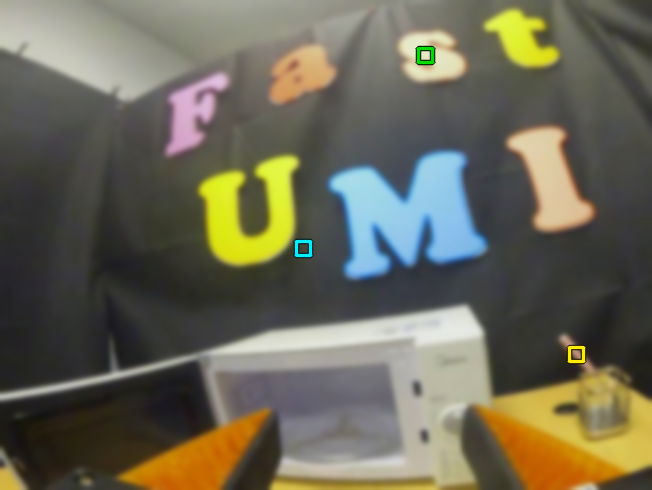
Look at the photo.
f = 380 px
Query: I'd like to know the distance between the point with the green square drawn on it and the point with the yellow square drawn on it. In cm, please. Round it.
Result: My estimate is 93 centimetres.
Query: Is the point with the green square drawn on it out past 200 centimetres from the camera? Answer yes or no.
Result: No
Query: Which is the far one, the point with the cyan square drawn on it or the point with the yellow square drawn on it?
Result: The point with the cyan square drawn on it is farther.
